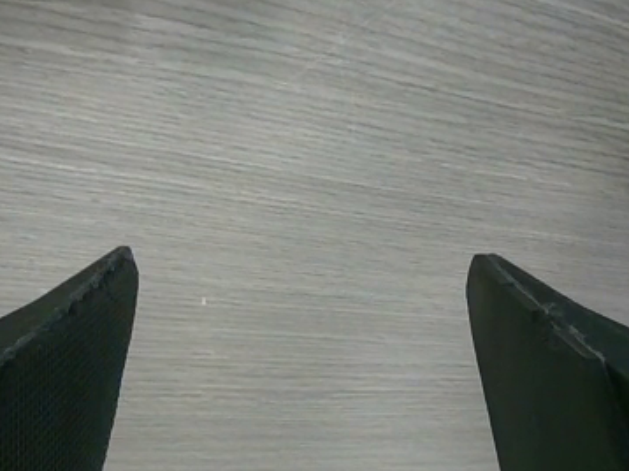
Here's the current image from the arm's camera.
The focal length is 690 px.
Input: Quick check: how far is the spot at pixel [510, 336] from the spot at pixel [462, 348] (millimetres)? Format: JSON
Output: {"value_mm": 203}
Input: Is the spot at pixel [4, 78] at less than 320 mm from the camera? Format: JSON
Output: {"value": true}
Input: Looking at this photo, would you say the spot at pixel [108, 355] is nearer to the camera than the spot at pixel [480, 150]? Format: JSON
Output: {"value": true}
